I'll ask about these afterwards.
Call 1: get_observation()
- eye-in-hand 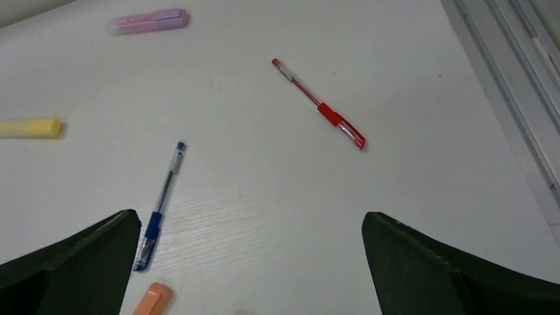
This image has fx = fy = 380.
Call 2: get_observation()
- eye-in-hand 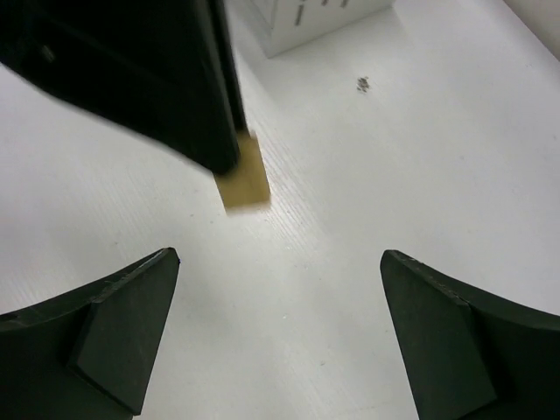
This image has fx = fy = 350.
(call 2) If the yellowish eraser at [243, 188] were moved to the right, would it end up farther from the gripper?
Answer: No
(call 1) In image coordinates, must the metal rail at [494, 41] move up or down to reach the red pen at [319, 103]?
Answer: Down
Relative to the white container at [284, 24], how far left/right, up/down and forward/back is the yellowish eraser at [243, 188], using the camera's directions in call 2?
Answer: 0.9 inches left; 7.1 inches down; 7.7 inches back
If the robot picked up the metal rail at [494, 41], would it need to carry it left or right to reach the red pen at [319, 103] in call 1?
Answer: Left
